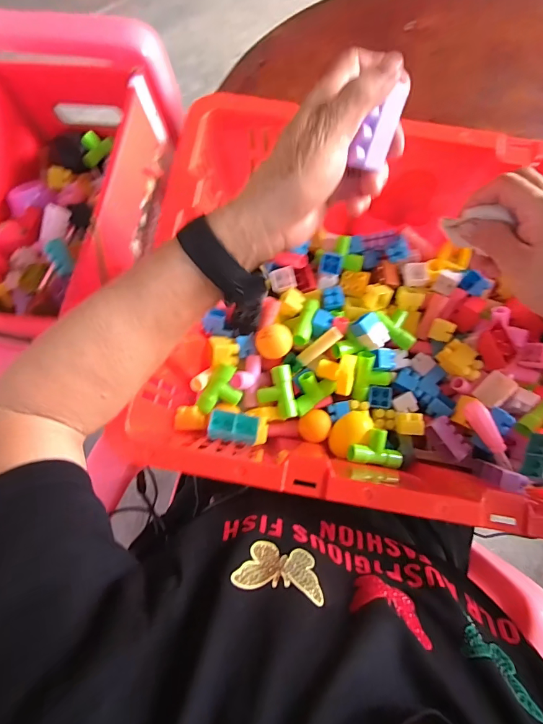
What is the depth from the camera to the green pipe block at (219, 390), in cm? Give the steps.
Edge pixels: (234, 366), (203, 413)
Physical size across the line of sight ≈ 6.2 cm
Size in pixels = √((234 - 203)² + (413 - 366)²) = 56 px
Focal length ≈ 390 px
Depth = focal length · physical size / size in pixels = 390 · 6.2 / 56 = 43.2 cm
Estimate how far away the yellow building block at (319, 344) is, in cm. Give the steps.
Edge pixels: (299, 363), (339, 330)
Physical size across the line of sight ≈ 5.9 cm
Size in pixels = √((339 - 299)² + (363 - 330)²) = 52 px
Depth = focal length · physical size / size in pixels = 390 · 5.9 / 52 = 44.2 cm
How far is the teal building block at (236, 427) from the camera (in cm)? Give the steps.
Edge pixels: (207, 424), (258, 432)
Physical size across the line of sight ≈ 5.0 cm
Size in pixels = √((258 - 207)² + (432 - 424)²) = 52 px
Depth = focal length · physical size / size in pixels = 390 · 5.0 / 52 = 37.5 cm
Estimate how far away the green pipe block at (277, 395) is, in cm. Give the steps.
Edge pixels: (283, 364), (283, 419)
Physical size across the line of sight ≈ 6.1 cm
Size in pixels = 419 - 364 = 55 px
Depth = focal length · physical size / size in pixels = 390 · 6.1 / 55 = 43.3 cm
